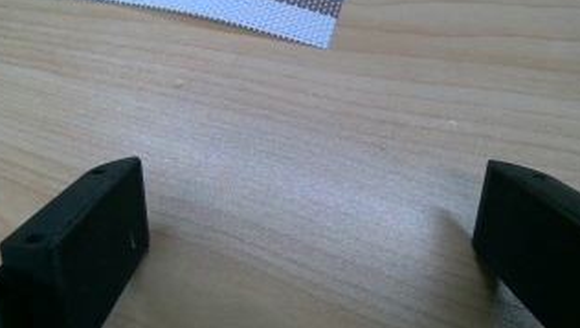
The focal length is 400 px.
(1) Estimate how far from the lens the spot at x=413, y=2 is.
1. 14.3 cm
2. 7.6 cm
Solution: 1. 14.3 cm
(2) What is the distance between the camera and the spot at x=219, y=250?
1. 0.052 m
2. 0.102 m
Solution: 2. 0.102 m
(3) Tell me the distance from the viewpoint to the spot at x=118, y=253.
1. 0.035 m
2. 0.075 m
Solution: 2. 0.075 m
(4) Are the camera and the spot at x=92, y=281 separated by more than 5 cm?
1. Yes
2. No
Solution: 1. Yes
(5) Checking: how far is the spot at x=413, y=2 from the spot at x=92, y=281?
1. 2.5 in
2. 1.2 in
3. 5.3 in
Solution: 3. 5.3 in
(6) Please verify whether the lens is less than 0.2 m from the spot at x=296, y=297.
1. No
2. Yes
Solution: 2. Yes
